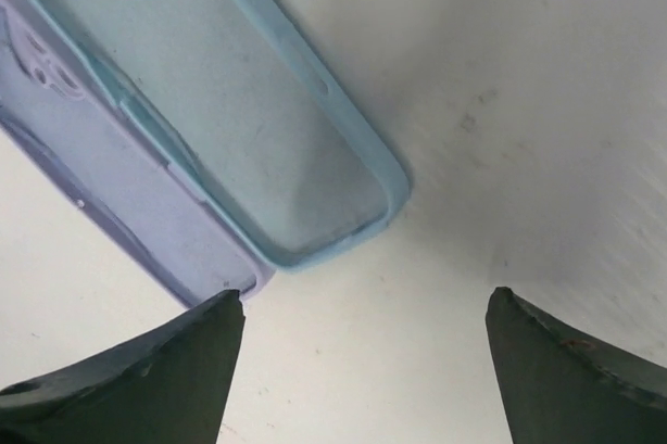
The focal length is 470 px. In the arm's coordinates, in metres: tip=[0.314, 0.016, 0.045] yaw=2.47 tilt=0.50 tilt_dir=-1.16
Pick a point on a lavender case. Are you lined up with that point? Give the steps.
Lavender case: at (76, 137)
Going straight down, the gripper lands at: (399, 248)
Error right in the picture ≈ -0.155 m
Error up in the picture ≈ 0.015 m
Picture right, in the arm's axes = (cos(yaw), sin(yaw)) = (cos(2.47), sin(2.47)) = (-0.783, 0.622)
Picture up, in the arm's axes = (-sin(yaw), cos(yaw)) = (-0.622, -0.783)
Move = error right * picture right + error up * picture up = -0.155 * (-0.783, 0.622) + 0.015 * (-0.622, -0.783) = (0.112, -0.108) m
New position = tip + move = (0.314, 0.016) + (0.112, -0.108) = (0.426, -0.092) m
Distance to move = sqrt(0.112^2 + (-0.108)^2) = 0.156 m
Lined up (within 0.02 m)? 0.156 >= 0.02, so no
